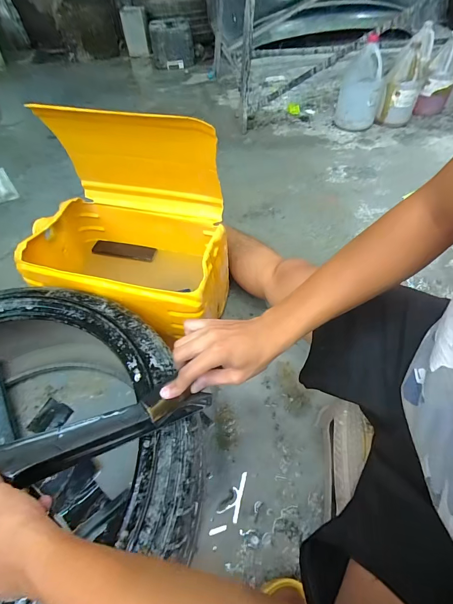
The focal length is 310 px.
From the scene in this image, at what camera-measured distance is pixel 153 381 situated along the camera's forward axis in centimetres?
44.8

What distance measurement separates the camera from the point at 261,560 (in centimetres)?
50.1

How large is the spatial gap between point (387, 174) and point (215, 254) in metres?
0.910

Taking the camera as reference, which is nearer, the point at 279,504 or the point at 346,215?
the point at 279,504

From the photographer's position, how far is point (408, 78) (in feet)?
4.084

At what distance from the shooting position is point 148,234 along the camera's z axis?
30.40 inches

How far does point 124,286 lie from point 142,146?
0.895 feet

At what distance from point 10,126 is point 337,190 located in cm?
211.9

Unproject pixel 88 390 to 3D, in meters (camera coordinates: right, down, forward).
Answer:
(-0.302, 0.194, 0.684)

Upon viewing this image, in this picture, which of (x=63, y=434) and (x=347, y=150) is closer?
(x=63, y=434)

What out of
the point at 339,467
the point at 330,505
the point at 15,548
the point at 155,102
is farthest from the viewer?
the point at 155,102

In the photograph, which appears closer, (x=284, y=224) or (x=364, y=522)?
(x=364, y=522)

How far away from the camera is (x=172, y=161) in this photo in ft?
2.029

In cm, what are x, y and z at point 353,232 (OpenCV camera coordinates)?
(39.9, -21.8, 98.1)

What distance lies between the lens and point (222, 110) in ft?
5.150

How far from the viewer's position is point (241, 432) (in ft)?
2.063

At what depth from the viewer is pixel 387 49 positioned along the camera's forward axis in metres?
1.650

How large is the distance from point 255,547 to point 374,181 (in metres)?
1.161

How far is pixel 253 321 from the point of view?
38.6 cm

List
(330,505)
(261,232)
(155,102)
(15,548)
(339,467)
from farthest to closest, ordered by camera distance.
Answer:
(155,102) > (261,232) > (330,505) > (339,467) > (15,548)

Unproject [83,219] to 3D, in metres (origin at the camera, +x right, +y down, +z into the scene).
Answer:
(-0.353, -0.204, 0.774)

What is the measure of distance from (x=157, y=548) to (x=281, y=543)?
0.904ft

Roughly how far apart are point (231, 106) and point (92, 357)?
1434mm
